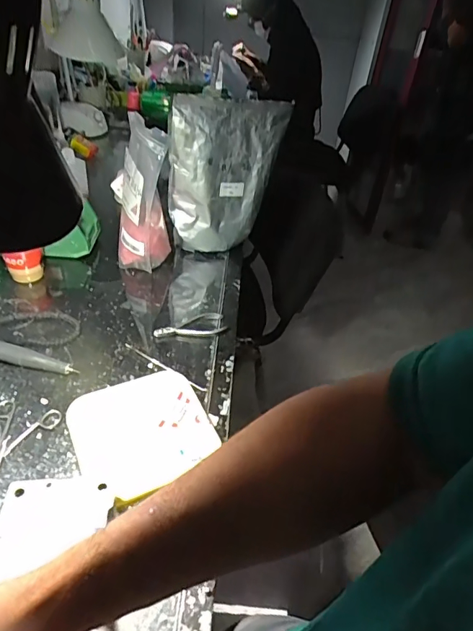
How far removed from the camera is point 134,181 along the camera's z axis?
0.820 metres

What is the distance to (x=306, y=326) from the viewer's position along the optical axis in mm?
1740

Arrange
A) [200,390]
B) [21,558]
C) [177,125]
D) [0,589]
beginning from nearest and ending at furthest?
[0,589] < [21,558] < [200,390] < [177,125]

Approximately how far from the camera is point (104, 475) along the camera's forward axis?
56.9 cm

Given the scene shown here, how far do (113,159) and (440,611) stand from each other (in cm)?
169.8

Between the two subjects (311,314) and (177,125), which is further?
(311,314)

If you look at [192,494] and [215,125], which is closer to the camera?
[192,494]

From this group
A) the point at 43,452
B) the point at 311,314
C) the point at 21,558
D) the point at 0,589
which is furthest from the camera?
the point at 311,314

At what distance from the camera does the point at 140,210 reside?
0.822 m

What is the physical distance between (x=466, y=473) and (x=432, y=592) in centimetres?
5.7

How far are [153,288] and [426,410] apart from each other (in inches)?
27.54

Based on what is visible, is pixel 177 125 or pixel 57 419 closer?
pixel 57 419

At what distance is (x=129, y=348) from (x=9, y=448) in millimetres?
236

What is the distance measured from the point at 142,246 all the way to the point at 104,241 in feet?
1.593

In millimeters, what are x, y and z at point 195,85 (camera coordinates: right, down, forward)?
(-185, -1025, 2049)

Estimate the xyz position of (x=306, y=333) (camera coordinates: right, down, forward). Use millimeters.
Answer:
(264, 67, 1740)

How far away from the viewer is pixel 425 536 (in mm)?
227

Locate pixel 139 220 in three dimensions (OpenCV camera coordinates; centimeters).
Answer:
(-17.9, -17.5, 84.7)

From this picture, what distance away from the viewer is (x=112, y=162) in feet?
5.517

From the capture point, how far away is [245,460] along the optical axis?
27.8 centimetres

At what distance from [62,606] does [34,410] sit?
0.445m

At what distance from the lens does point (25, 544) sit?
45.7cm

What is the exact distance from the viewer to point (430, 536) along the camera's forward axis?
0.734ft
